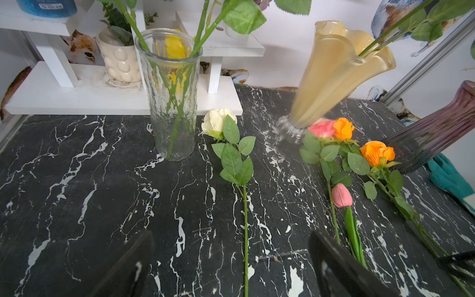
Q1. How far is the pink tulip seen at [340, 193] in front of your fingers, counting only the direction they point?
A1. ~19.7 cm.

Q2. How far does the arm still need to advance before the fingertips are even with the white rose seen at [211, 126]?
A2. ~28.2 cm.

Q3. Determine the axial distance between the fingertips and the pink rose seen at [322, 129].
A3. ~33.7 cm.

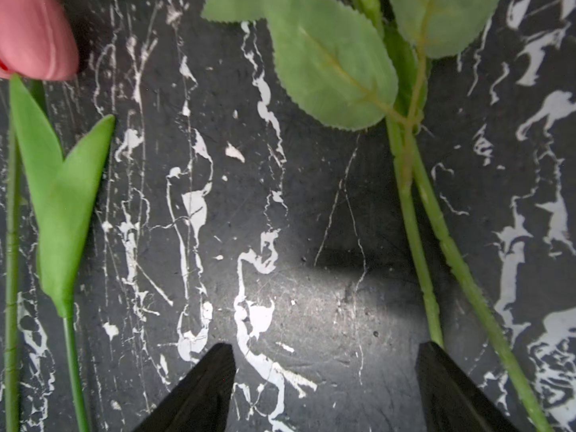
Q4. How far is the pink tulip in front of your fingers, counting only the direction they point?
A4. ~6.8 cm.

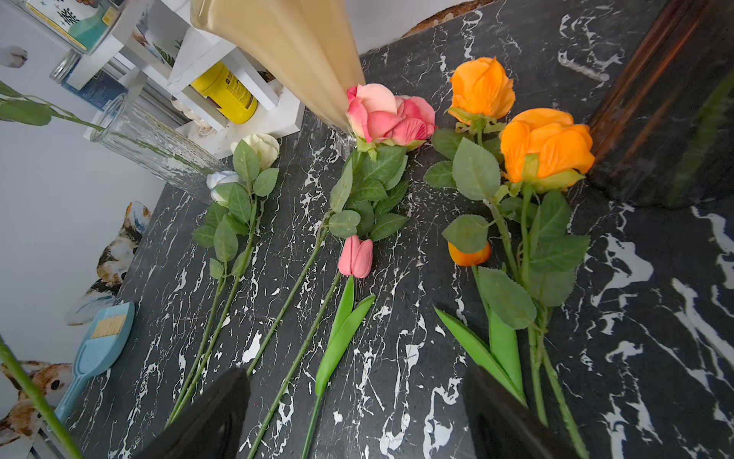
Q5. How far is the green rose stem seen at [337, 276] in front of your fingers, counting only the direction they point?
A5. ~19.5 cm.

